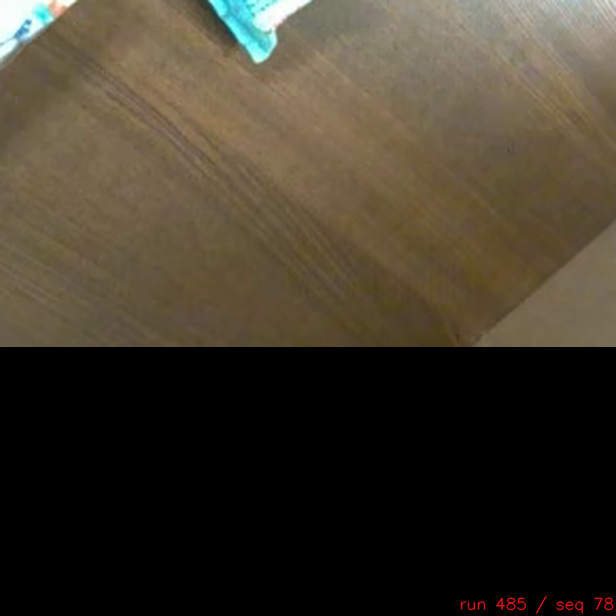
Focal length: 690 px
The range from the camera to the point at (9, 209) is 0.511m.
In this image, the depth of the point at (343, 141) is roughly 0.554m.
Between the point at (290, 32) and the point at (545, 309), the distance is 0.348m.
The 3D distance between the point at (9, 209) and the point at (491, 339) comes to 0.451m.
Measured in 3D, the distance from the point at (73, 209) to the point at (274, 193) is 0.161m.
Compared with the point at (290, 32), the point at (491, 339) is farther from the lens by 0.166m.
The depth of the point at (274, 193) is 0.559m.
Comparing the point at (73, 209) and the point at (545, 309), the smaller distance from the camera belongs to the point at (73, 209).
